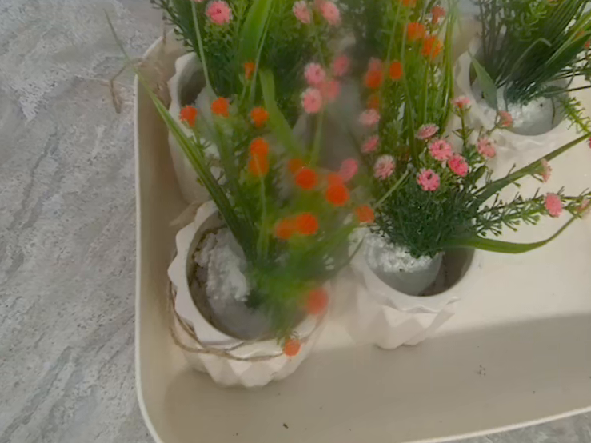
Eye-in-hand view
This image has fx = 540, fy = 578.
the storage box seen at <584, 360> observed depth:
35.4 cm
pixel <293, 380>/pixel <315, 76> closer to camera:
pixel <315, 76>
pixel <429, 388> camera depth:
33.9 cm
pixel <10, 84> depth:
40.2 cm
